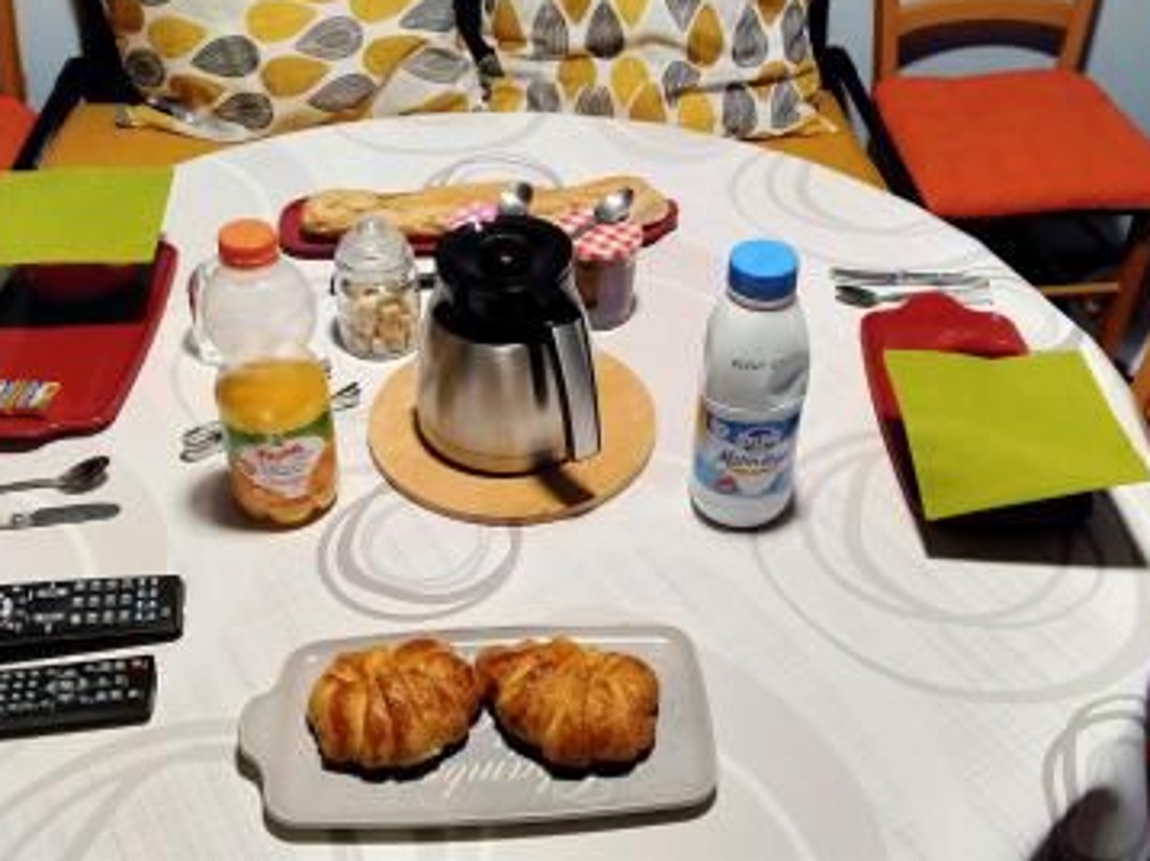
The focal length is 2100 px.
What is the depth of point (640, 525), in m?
1.743
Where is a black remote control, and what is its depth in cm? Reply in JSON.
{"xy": [20, 621], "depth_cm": 161.9}
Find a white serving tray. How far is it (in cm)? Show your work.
Location: (483, 753)
Endpoints: (252, 763), (708, 734)
Apparent size = √((708 − 252)² + (763 − 734)²) = 457 px
True size ≈ 33.5 cm
Depth = focal length × true size / apparent size = 2100 × 33.5 / 457 = 153.9 cm
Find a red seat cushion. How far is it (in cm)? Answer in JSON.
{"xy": [1023, 146], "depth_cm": 270.9}
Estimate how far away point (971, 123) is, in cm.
275.8
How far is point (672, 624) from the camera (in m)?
1.660
